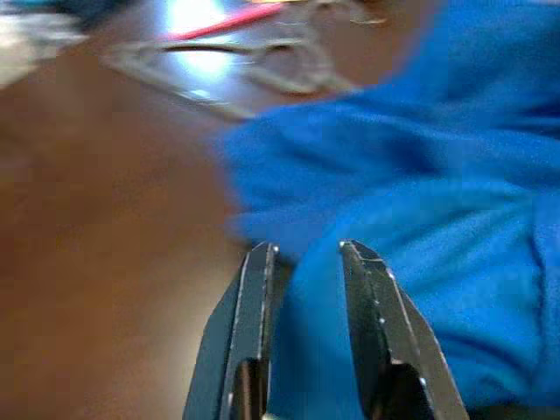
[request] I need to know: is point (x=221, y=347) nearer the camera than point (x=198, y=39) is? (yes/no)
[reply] Yes
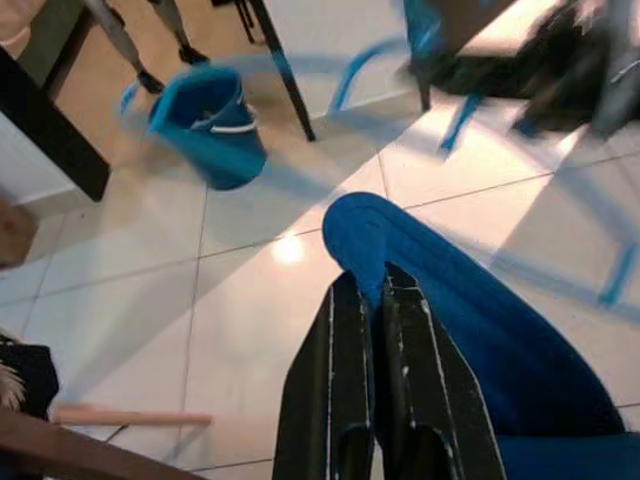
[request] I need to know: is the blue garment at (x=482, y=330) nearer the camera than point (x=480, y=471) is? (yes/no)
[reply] No
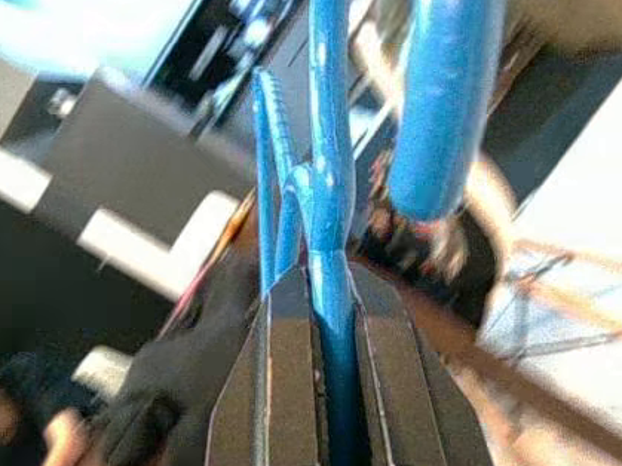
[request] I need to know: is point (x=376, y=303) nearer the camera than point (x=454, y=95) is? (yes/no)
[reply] No
